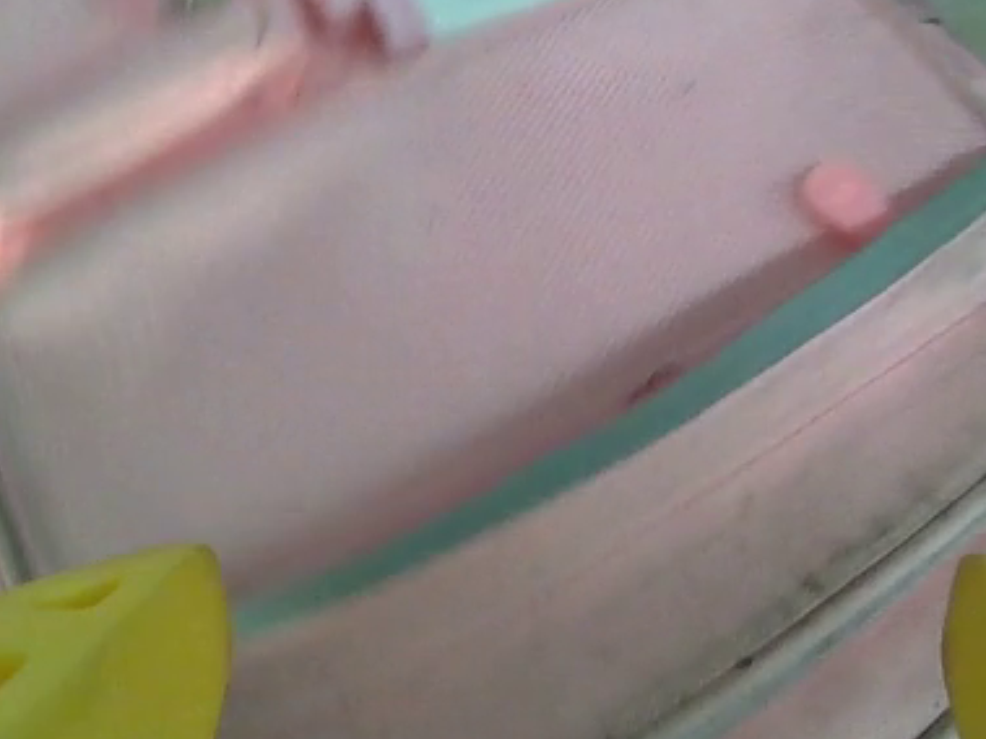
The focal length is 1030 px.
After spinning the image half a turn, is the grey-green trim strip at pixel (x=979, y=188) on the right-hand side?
no
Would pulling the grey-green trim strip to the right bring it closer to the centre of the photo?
no
